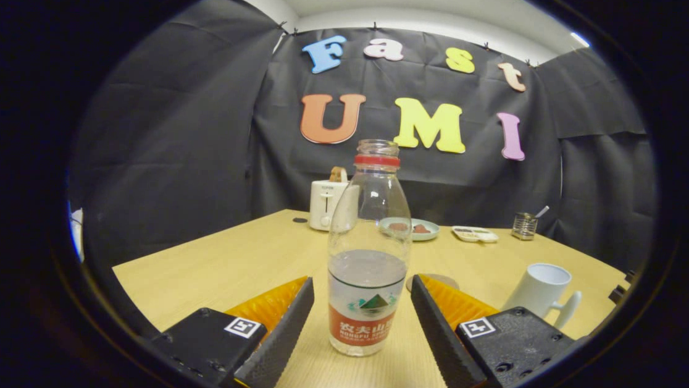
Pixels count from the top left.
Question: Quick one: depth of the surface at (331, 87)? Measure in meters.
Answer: 0.904 meters

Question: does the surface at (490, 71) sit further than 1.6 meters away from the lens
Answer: No

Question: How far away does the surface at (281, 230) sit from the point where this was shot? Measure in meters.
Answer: 0.583 meters

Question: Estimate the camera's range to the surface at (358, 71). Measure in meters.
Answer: 0.889 meters

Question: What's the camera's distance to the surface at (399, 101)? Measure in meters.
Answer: 0.860 meters

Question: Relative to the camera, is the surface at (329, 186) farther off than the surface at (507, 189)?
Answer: No

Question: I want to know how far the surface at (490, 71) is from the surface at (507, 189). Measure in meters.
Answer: 0.868 meters

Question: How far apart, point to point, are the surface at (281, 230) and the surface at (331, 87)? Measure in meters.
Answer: 0.826 meters

